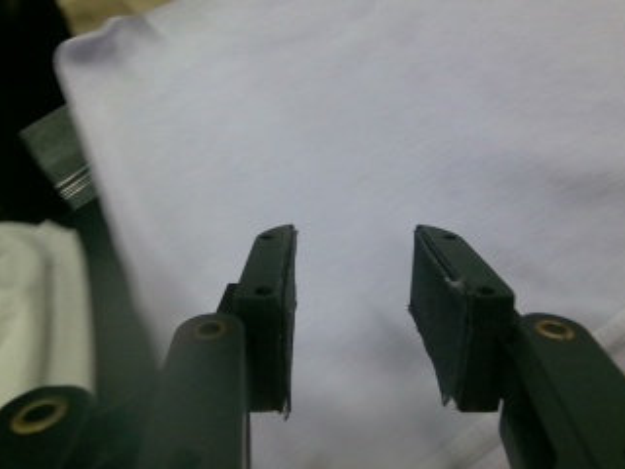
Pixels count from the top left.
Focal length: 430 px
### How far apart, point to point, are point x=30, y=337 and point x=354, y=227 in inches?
About 7.9 inches apart.

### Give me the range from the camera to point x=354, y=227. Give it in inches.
8.0 inches from the camera.

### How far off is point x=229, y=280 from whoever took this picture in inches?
Looks like 8.2 inches.

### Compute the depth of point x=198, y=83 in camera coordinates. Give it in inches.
Around 12.1 inches.

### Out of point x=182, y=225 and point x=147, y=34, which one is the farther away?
Looks like point x=147, y=34.

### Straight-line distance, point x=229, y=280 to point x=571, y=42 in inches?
Straight line: 8.6 inches.

